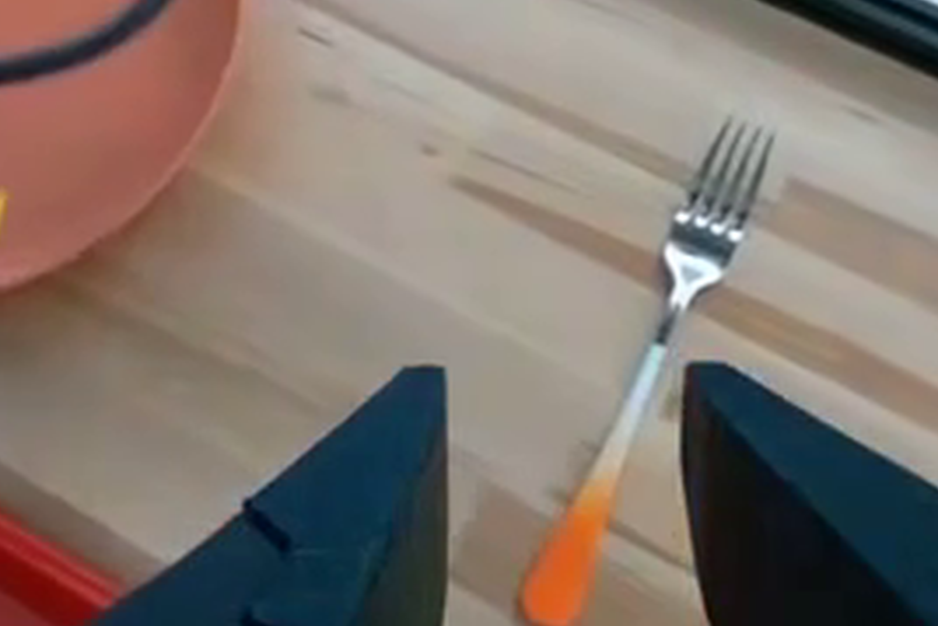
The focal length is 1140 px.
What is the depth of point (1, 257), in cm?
44.6
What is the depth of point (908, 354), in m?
0.439
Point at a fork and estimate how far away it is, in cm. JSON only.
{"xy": [722, 190], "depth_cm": 46.1}
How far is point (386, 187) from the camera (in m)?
0.467
